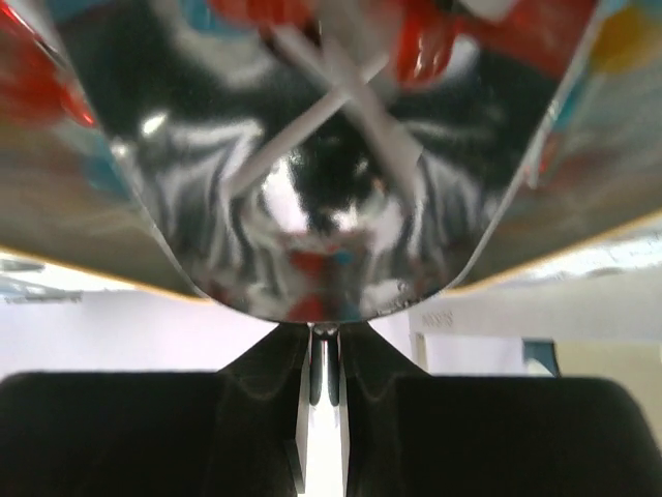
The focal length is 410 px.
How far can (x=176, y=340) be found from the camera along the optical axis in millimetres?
508

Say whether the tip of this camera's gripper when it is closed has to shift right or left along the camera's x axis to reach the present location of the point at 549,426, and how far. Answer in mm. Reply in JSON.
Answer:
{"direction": "right", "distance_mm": 19}

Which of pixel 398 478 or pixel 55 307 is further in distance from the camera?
pixel 55 307

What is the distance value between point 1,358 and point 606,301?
0.629m

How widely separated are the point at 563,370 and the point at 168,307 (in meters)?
0.442

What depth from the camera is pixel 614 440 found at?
0.031 m

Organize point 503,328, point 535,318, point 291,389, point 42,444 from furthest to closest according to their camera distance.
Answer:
point 503,328
point 535,318
point 291,389
point 42,444

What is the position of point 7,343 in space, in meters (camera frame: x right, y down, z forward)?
(-0.405, 0.113, 0.502)

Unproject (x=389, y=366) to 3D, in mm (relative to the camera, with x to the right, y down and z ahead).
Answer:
(12, 23, 85)

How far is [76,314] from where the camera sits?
513 millimetres

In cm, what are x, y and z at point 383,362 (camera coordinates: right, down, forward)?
(1.1, 2.3, 8.7)

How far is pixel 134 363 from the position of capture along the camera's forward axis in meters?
0.501

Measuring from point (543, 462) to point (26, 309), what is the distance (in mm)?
634

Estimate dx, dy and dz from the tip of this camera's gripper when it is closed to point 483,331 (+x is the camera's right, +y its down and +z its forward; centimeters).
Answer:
(10.7, 3.5, 13.2)

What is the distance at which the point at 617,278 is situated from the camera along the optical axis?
175 mm

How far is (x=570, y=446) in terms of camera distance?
3.1 cm

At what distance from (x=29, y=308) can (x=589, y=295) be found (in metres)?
0.605

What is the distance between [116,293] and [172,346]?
0.330 feet

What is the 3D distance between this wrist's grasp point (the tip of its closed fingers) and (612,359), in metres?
0.201

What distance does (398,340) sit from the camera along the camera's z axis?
0.470 metres

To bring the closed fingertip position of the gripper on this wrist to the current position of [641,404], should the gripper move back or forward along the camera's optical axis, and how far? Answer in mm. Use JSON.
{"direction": "forward", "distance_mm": 86}

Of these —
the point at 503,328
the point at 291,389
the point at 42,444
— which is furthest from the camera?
the point at 503,328

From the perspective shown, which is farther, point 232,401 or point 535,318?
point 535,318

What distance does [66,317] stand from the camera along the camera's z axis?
0.512 meters

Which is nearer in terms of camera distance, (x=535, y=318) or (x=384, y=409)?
(x=384, y=409)

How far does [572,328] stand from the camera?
0.199 m

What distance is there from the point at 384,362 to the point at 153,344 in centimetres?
48.9
